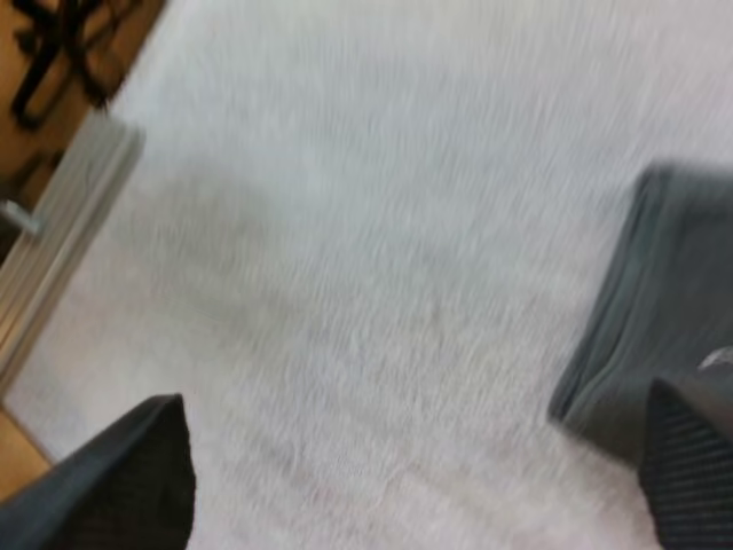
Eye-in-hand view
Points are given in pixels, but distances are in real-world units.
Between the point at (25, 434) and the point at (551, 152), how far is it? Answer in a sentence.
The point at (551, 152) and the point at (25, 434) sit about 458 millimeters from each other.

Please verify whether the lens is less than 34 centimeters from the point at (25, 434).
No

